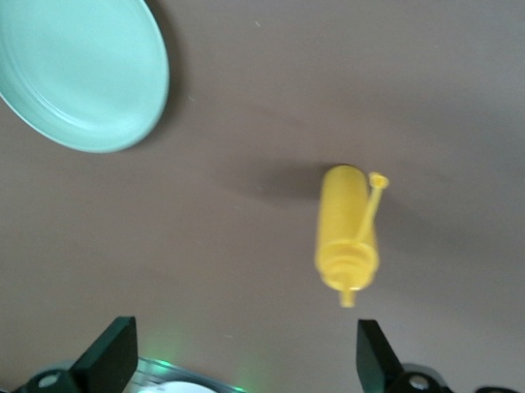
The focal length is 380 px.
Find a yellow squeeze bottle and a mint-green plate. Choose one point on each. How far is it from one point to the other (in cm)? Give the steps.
Yellow squeeze bottle: pixel (347, 250), depth ~ 28.8 cm
Mint-green plate: pixel (67, 40), depth ~ 37.7 cm
Offset across the image ~ 33.2 cm
Depth offset = 37.7 - 28.8 = 8.9 cm
Distance = sqrt(offset across the image**2 + depth offset**2) = sqrt(33.2**2 + 8.9**2) = 34.4 cm
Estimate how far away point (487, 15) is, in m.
0.321
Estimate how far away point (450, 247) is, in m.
0.441
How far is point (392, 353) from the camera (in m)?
0.121
